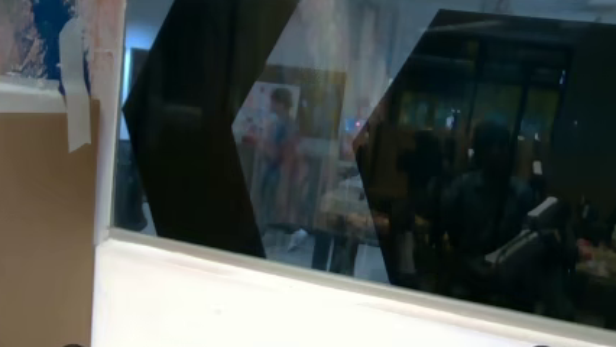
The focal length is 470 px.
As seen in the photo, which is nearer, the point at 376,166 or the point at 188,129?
the point at 376,166

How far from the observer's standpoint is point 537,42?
0.676 meters

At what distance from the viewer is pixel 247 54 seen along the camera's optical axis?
0.776 metres

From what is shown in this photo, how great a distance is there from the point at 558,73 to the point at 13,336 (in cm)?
86.5

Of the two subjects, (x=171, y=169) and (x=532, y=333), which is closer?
(x=532, y=333)

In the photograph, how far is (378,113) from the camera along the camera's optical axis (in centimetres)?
73.3

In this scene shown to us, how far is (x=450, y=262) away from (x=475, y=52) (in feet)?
1.030

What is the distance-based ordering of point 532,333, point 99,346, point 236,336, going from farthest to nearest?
point 99,346, point 236,336, point 532,333

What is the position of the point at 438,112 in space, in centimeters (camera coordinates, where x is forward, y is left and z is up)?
(71.2, -19.5, 9.1)

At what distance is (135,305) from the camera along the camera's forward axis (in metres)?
0.814

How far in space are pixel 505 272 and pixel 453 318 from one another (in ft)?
0.346

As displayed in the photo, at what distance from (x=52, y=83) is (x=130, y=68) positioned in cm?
16.7

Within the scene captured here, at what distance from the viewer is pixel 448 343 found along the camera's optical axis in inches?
27.41

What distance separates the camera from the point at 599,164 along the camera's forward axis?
2.183 ft

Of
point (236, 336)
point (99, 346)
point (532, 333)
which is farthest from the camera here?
point (99, 346)

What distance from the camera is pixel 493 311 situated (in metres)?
0.699

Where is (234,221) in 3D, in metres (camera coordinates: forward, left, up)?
(0.800, 0.125, -0.083)

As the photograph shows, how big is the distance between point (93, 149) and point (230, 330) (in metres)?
0.378

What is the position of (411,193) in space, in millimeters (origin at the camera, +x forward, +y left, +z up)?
(728, -159, -31)

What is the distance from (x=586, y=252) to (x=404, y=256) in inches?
10.24

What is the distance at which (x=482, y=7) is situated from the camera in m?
0.690

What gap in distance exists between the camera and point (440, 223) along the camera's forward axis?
721mm

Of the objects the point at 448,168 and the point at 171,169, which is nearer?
the point at 448,168
